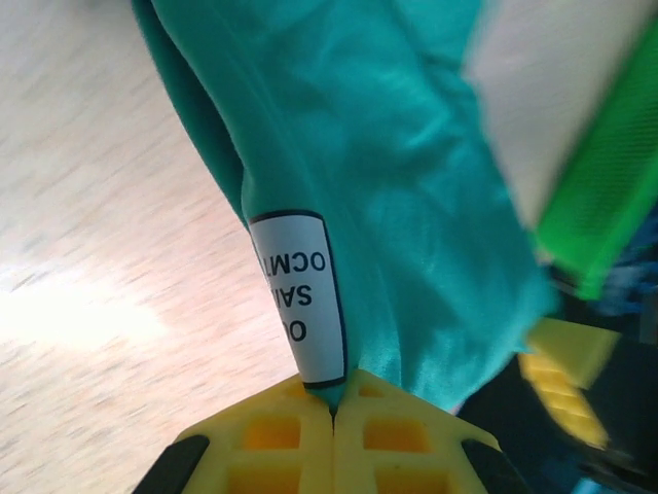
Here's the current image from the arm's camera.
Input: The white tag at pixel x=298, y=298 from the spot at x=232, y=394, distance? Answer "n/a" if you can't see it.
Output: About 21.3 cm apart.
Input: How much further from the lens than the spot at x=130, y=382 is the spot at x=621, y=162?
Output: Roughly 24.9 cm farther from the camera.
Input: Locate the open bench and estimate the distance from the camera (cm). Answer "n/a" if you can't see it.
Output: n/a
Input: Where along the depth axis is the spot at x=133, y=322, counting from the camera?
Output: The depth is 18.7 cm.
